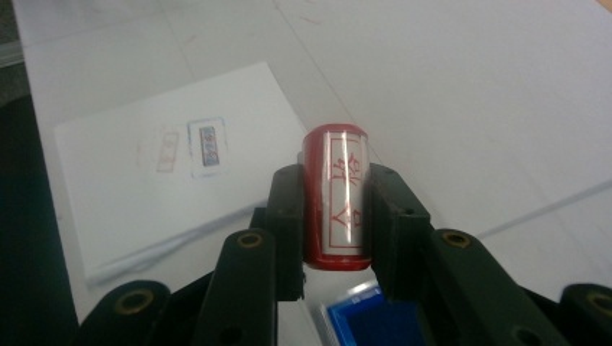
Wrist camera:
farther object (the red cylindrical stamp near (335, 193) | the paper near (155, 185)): the paper
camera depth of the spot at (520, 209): 209mm
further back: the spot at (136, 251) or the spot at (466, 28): the spot at (466, 28)
